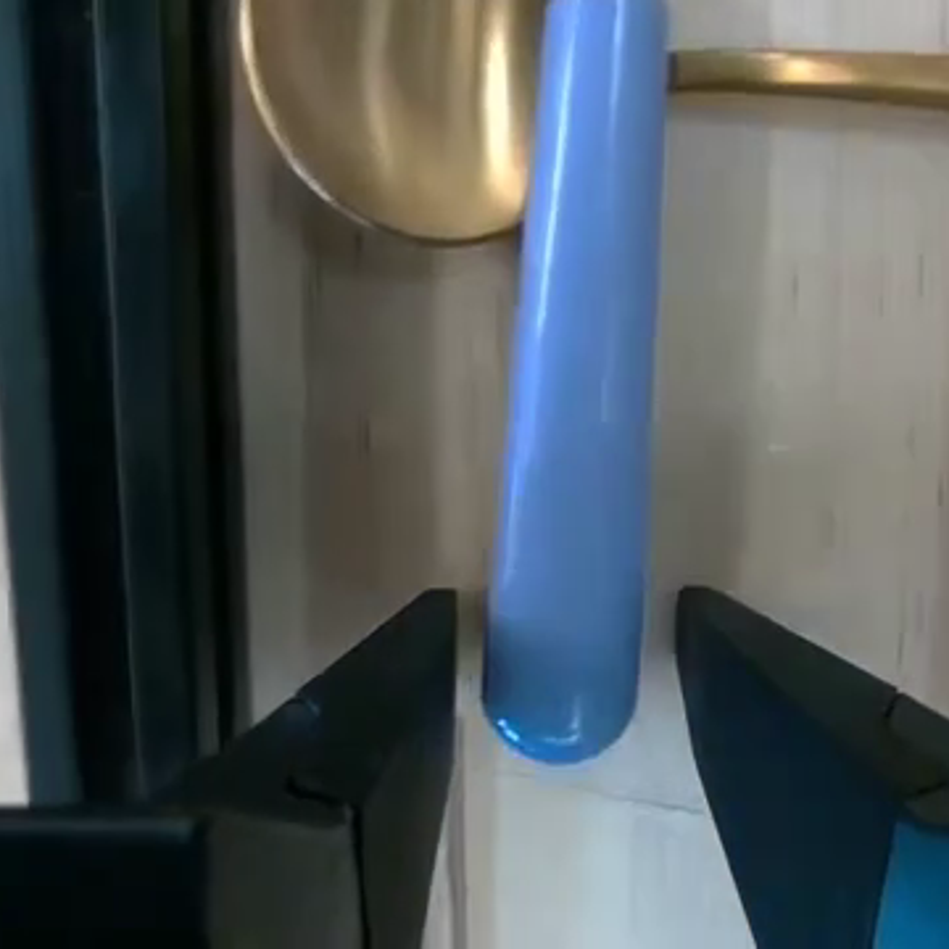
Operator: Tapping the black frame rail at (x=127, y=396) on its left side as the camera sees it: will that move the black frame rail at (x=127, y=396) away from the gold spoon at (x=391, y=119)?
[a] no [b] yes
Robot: a
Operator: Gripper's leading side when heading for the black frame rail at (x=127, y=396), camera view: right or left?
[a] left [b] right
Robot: a
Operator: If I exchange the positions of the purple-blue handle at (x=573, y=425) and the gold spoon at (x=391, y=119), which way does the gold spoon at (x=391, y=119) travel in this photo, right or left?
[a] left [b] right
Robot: b
